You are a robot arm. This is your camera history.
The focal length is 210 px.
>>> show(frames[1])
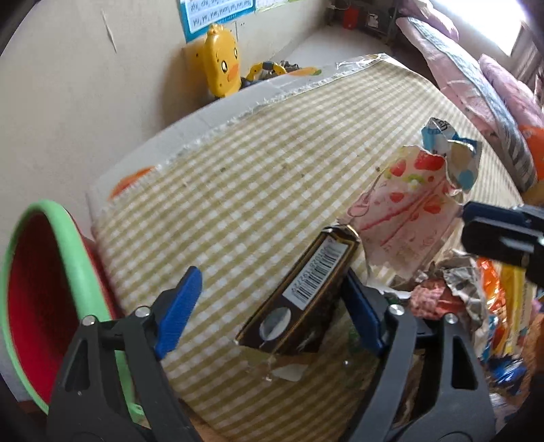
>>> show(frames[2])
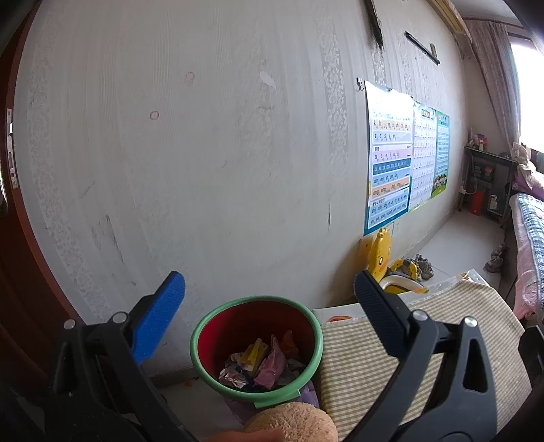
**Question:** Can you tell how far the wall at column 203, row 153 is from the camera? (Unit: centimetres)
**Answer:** Looking through the camera, the wall at column 203, row 153 is about 41.2 cm away.

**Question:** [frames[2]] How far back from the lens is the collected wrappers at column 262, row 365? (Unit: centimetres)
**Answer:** Relative to the camera, the collected wrappers at column 262, row 365 sits at a depth of 37.6 cm.

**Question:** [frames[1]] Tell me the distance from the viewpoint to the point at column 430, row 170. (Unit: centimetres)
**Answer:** From the lens, the point at column 430, row 170 is about 9.3 cm away.

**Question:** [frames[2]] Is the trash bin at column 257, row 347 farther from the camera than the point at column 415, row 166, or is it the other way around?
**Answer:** Between the trash bin at column 257, row 347 and the point at column 415, row 166, the object deeper in the scene is the point at column 415, row 166.

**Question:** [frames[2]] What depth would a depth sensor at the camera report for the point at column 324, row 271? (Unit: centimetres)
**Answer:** Along the camera's viewing axis, the point at column 324, row 271 is 72.2 cm out.

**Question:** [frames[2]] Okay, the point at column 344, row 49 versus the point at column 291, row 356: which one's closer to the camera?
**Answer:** Between the point at column 344, row 49 and the point at column 291, row 356, the lens is nearest to the point at column 291, row 356.

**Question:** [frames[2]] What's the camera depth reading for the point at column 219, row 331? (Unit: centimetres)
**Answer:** From the lens, the point at column 219, row 331 is about 41.4 cm away.

